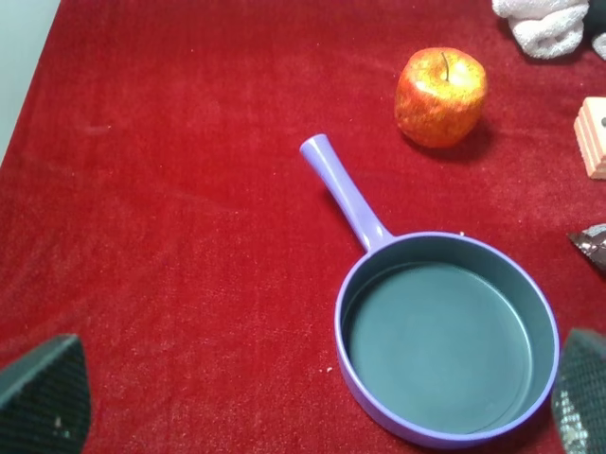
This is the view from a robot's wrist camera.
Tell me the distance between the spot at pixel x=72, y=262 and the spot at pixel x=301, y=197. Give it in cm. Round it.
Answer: approximately 19 cm
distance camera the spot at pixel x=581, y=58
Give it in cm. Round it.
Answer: approximately 58 cm
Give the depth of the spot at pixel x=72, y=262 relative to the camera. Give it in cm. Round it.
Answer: approximately 44 cm
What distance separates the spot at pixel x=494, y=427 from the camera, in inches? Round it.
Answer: approximately 15 in
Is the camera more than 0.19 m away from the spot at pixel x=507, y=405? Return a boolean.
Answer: true
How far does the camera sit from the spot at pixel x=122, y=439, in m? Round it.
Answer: approximately 0.37 m
